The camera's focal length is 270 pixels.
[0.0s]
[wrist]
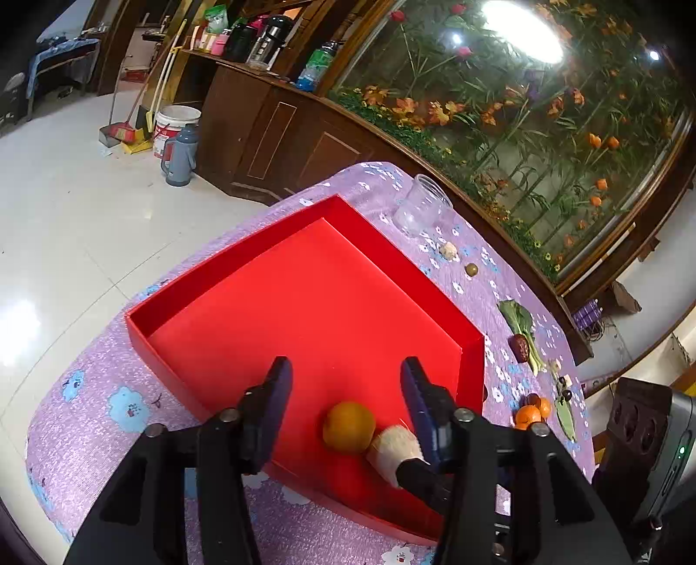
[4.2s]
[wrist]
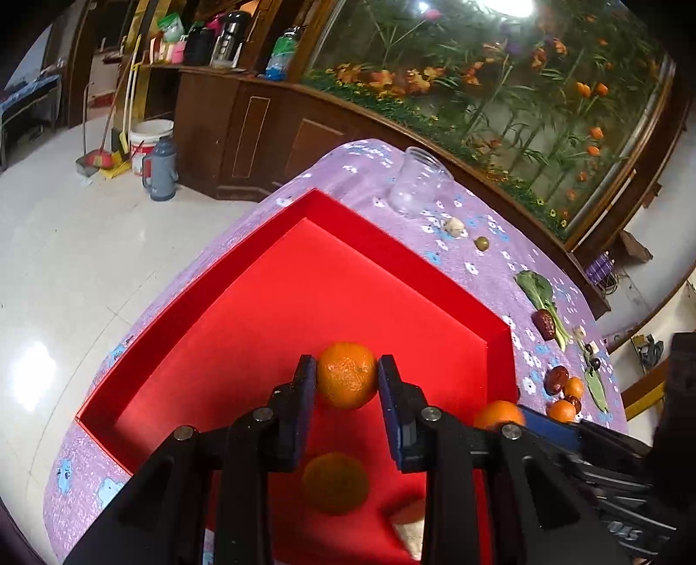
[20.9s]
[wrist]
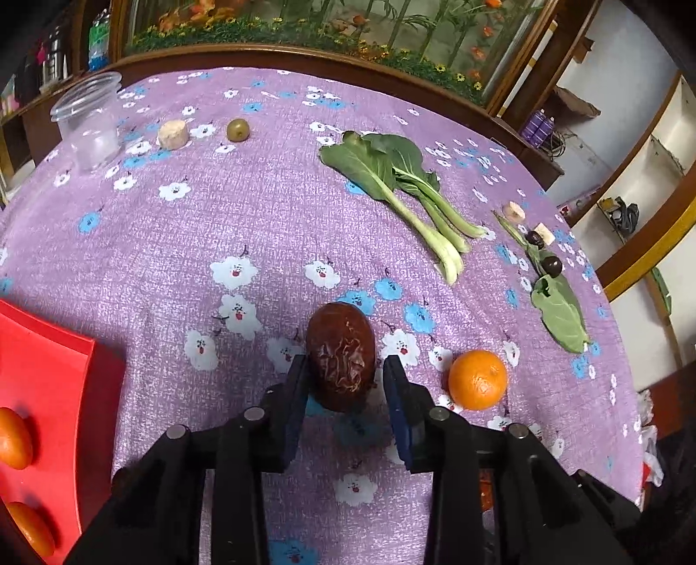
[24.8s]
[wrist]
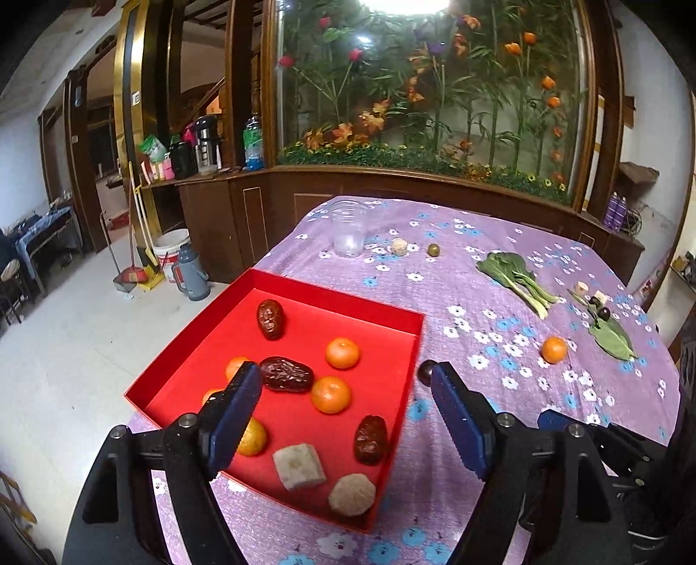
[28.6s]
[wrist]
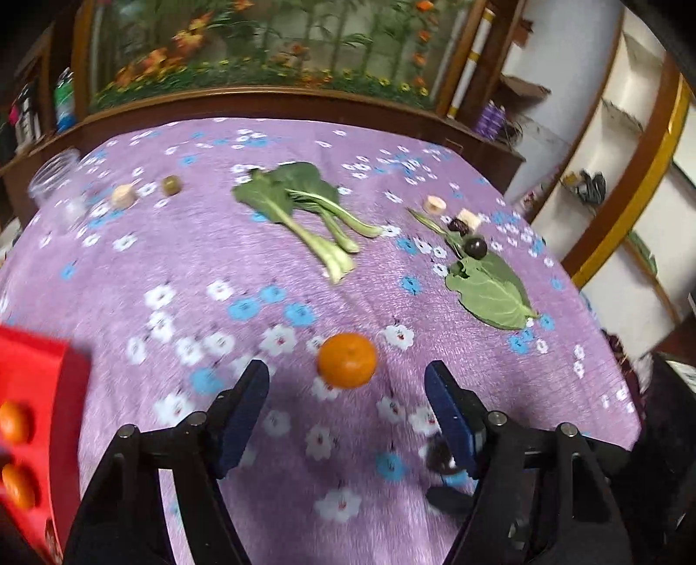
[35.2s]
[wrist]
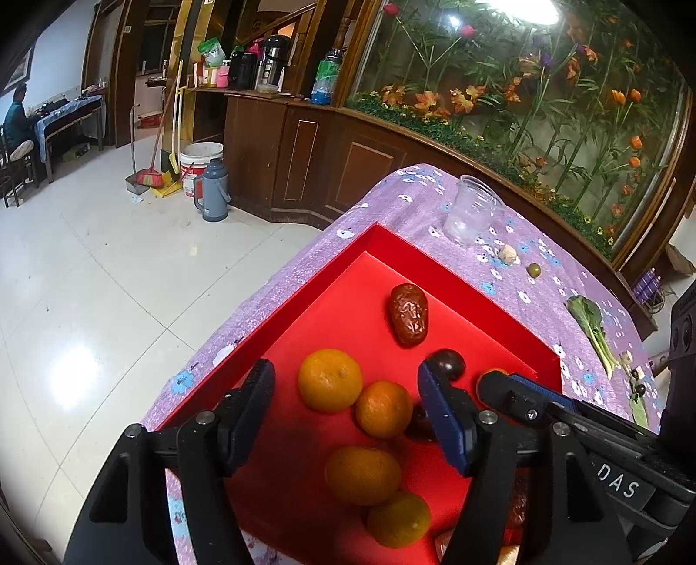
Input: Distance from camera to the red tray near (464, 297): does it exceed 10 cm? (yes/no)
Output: Yes
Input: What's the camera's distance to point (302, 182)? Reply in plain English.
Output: Depth: 143 cm.
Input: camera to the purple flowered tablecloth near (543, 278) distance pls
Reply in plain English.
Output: 39 cm or so.
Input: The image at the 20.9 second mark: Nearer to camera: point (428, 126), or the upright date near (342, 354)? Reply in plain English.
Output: It looks like the upright date near (342, 354) is nearer.
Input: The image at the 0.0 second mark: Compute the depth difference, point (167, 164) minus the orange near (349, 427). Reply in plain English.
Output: Point (167, 164) is farther by 103 cm.
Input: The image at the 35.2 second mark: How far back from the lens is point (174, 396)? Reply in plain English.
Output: Close to 14 cm.
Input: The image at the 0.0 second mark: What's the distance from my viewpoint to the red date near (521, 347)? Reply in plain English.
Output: Roughly 37 cm from the viewpoint.
